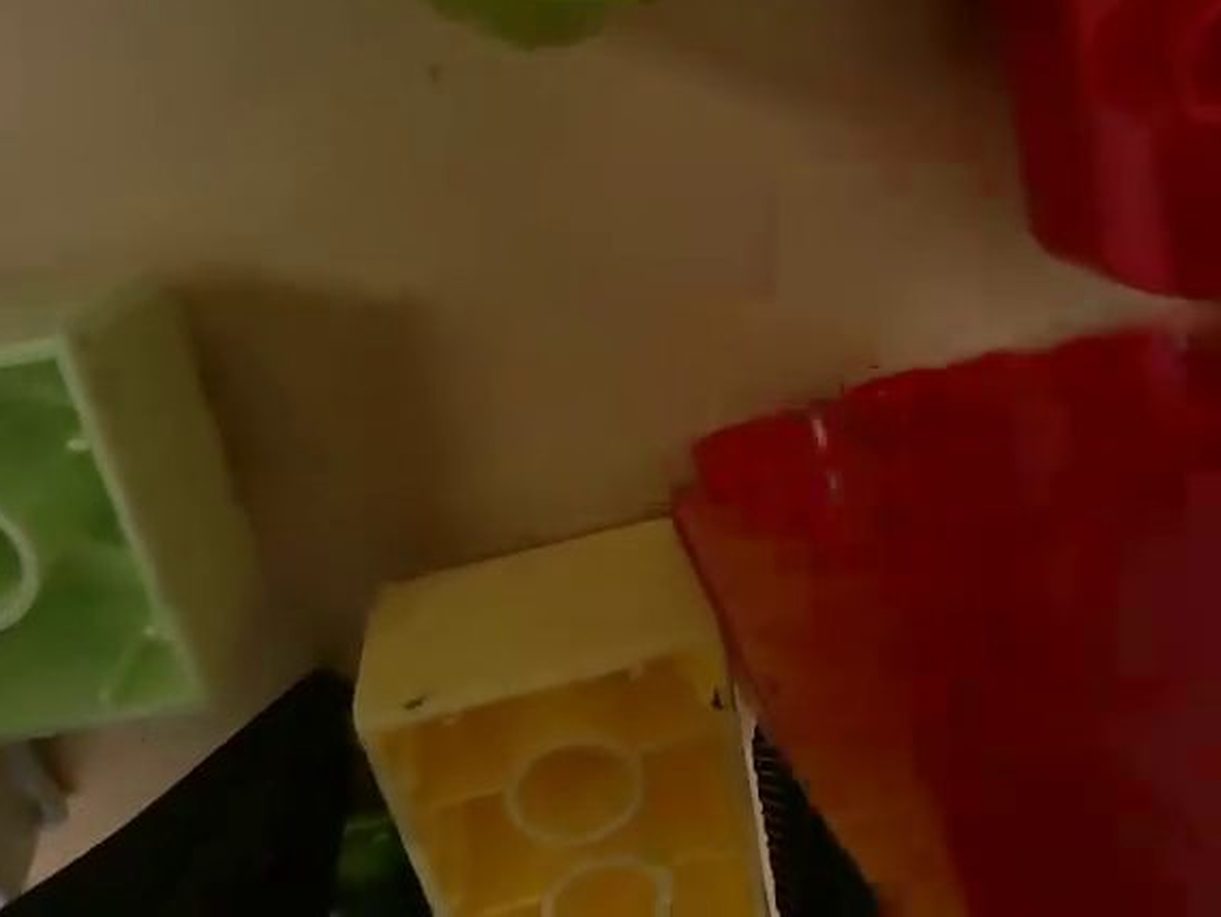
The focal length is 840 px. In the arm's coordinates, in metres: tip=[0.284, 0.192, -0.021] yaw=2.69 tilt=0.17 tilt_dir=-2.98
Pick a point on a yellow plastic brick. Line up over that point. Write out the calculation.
Yellow plastic brick: pixel (568, 748)
Going straight down, the gripper lands at: (558, 714)
Error right in the picture: about -0.001 m
Error up in the picture: about 0.007 m, ignoring height (the point only appears below the landing spot because of the viewpoint)
Picture right, in the arm's axes = (cos(yaw), sin(yaw)) = (cos(2.69), sin(2.69)) = (-0.900, 0.436)
Picture up, in the arm's axes = (-sin(yaw), cos(yaw)) = (-0.436, -0.900)
Move = error right * picture right + error up * picture up = -0.001 * (-0.900, 0.436) + 0.007 * (-0.436, -0.900) = (-0.002, -0.007) m
New position = tip + move = (0.284, 0.192) + (-0.002, -0.007) = (0.282, 0.185) m
Distance to move = sqrt((-0.002)^2 + (-0.007)^2) = 0.007 m
Lined up to begin with (within 0.02 m)? 0.007 < 0.02, so yes
